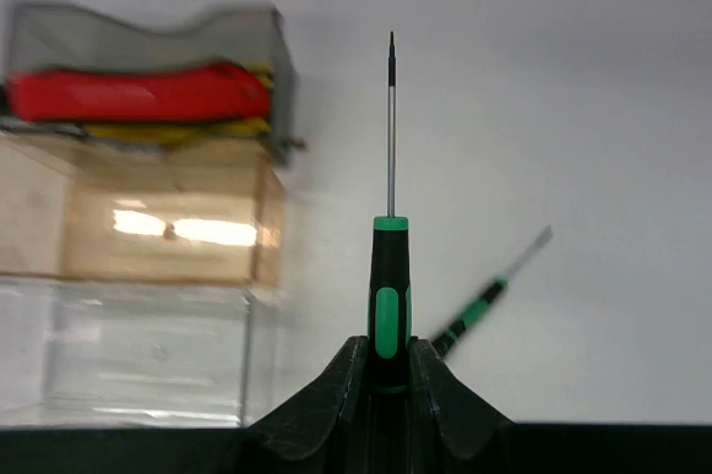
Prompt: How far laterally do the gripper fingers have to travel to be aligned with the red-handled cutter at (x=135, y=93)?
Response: Something like 15 cm to the left.

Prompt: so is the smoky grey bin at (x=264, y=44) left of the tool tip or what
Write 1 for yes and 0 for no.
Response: 1

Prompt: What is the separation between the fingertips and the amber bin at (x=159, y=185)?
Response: The amber bin at (x=159, y=185) is 26 cm away.

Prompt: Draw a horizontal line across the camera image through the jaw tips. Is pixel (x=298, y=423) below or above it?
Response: Pixel (x=298, y=423) appears below the jaw tips in the camera image.

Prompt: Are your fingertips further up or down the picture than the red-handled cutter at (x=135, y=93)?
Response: The fingertips are further down in the picture.

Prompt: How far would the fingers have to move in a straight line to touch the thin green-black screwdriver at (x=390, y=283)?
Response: My estimate: 3 cm.

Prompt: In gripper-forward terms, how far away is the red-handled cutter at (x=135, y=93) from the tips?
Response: 19 cm or so.

